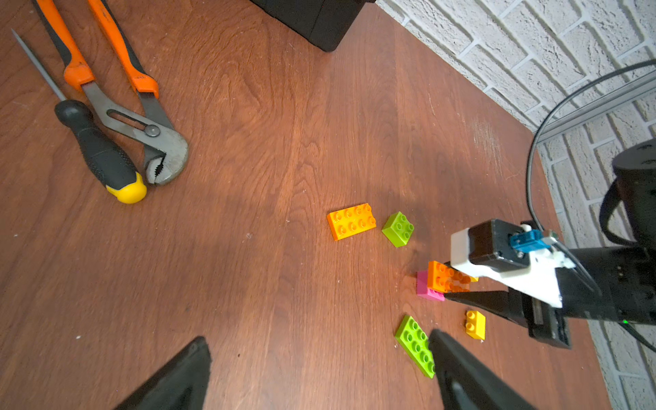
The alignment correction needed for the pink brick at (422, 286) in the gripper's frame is 135 millimetres to the right and 140 millimetres down.
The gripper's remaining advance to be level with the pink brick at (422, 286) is 175 millimetres.
